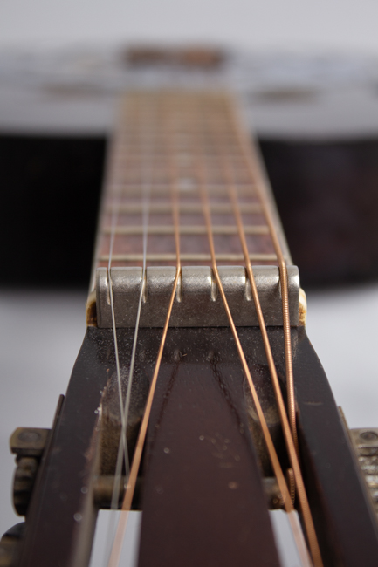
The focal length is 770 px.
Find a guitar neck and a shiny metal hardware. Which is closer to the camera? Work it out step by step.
Guitar neck: pixel (182, 166), depth ≈ 30.5 cm
Shiny metal hardware: pixel (194, 296), depth ≈ 19.2 cm
Depths: 19.2 < 30.5
Answer: shiny metal hardware
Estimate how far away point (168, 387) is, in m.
0.175
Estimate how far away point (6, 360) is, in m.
0.326
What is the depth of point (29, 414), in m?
0.295
